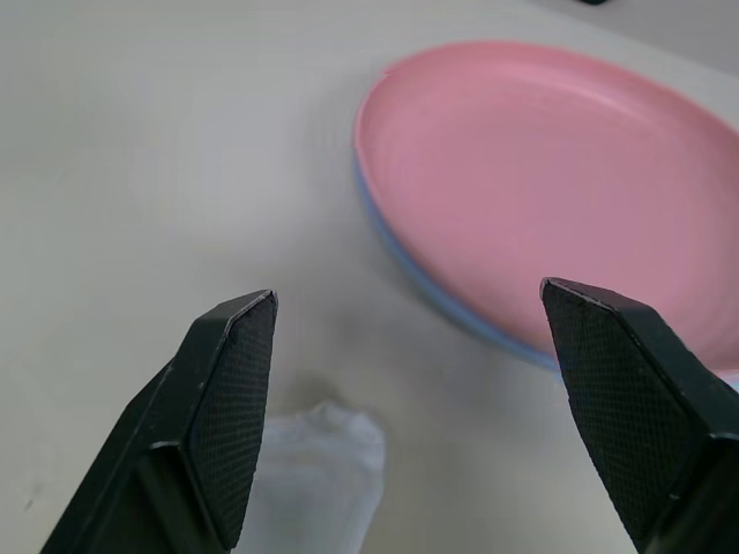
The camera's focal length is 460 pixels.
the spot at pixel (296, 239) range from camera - 0.176 metres
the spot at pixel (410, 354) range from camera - 0.150 metres
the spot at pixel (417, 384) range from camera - 0.142 metres
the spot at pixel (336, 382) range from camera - 0.140 metres
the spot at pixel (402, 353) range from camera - 0.150 metres
